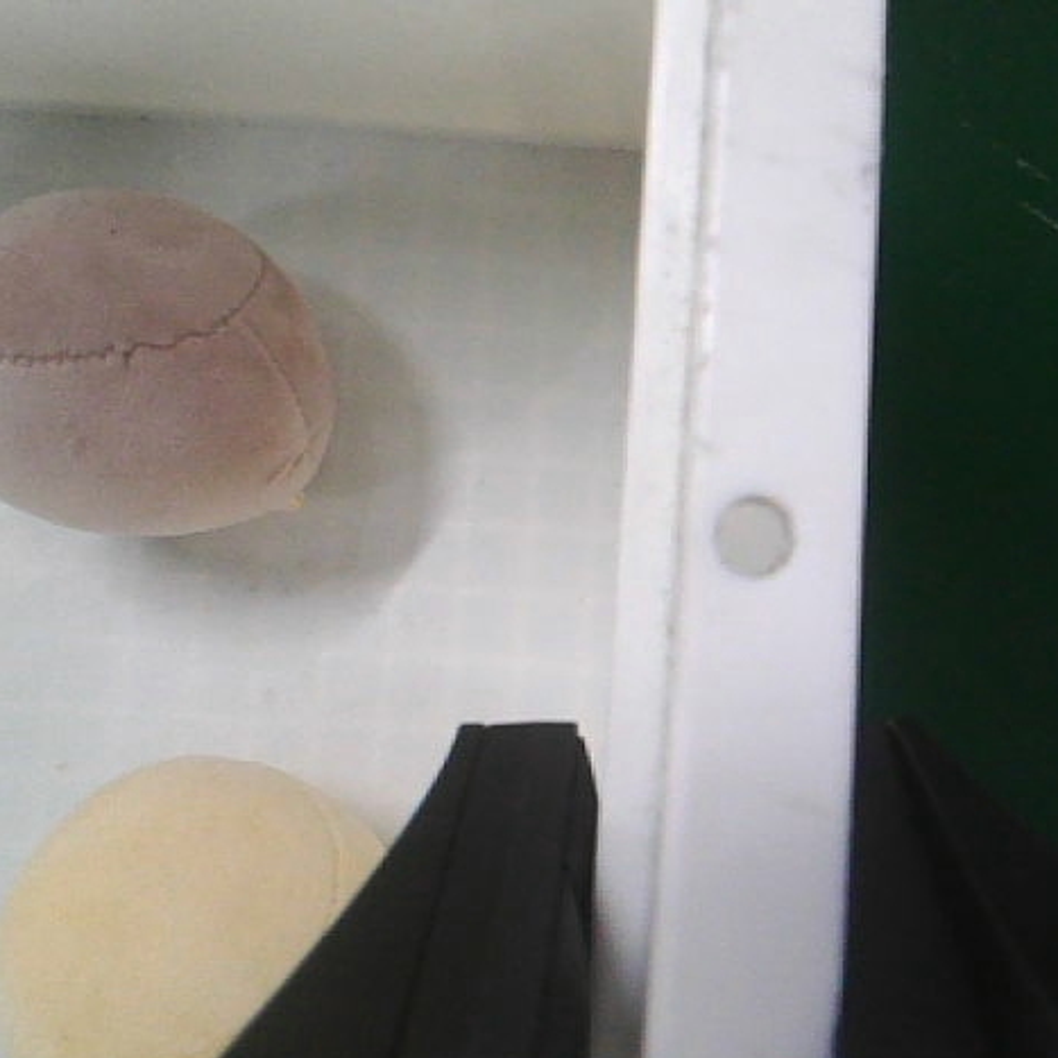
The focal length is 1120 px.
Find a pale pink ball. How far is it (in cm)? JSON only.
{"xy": [128, 363], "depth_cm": 22.8}
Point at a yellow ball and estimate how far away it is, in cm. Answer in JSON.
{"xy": [164, 927], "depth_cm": 22.2}
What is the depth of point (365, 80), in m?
0.288
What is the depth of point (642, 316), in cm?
9.3
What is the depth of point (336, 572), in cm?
30.1
